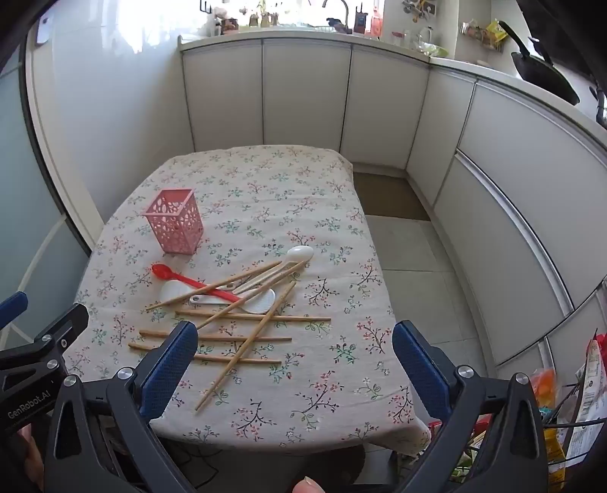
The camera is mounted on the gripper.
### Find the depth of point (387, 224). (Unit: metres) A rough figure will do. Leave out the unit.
0.98

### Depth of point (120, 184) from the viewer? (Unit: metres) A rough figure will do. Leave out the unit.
0.60

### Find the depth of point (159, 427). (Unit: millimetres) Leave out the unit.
206

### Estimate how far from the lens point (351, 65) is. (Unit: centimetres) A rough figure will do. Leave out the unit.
78

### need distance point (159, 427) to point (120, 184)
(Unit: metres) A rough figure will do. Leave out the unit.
0.74

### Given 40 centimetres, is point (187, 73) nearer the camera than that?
No.

